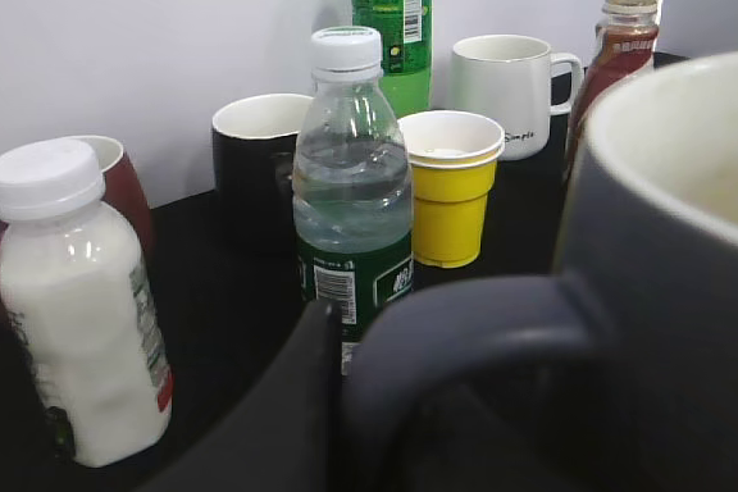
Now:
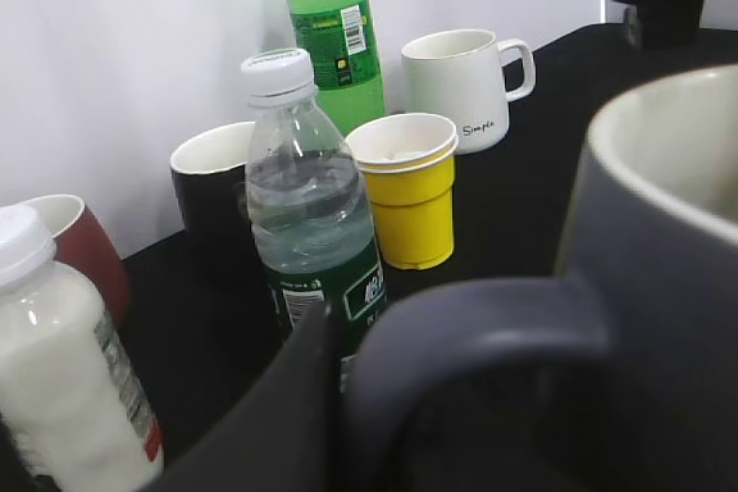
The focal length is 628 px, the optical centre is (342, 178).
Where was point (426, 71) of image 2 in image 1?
[474, 71]
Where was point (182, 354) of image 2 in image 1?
[199, 312]
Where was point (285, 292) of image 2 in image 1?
[316, 268]
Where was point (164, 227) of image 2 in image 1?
[193, 185]
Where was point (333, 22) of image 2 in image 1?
[394, 8]
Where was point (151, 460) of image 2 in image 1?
[161, 410]
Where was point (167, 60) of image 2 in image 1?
[222, 21]
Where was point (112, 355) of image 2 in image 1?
[142, 302]
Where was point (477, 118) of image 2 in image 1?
[518, 127]
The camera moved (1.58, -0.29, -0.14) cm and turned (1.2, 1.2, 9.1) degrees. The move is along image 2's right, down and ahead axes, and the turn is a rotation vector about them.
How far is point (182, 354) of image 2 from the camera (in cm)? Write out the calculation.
Match in image 1: (199, 312)
Lens distortion: small
Without the rotation = (199, 312) rotated by (-1.2, -1.2, -9.1) degrees = (209, 349)
Disparity in x = 209 - 182 = 27 px
Pixels from centre = 209 - 342 = -133 px
Depth = (focal length * move right - pixels from centre * move ahead) / disparity = (628 * 1.58 - (-133) * (-0.14)) / 27 = (992.24 - 18.62) / 27 = 973.62 / 27 = 36.1 cm
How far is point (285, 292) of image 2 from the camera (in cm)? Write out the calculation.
Match in image 1: (316, 268)
Lens distortion: small
Without the rotation = (316, 268) rotated by (-1.2, -1.2, -9.1) degrees = (318, 286)
Disparity in x = 318 - 285 = 33 px
Pixels from centre = 318 - 342 = -24 px
Depth = (focal length * move right - pixels from centre * move ahead) / disparity = (628 * 1.58 - (-24) * (-0.14)) / 33 = (992.24 - 3.36) / 33 = 988.88 / 33 = 30.0 cm
